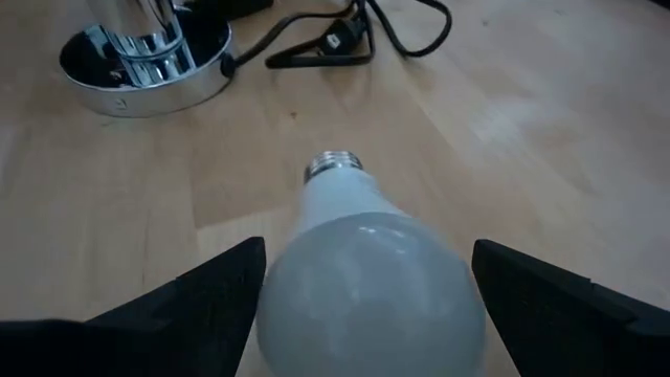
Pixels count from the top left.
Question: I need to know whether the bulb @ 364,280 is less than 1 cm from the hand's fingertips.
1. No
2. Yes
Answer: 1

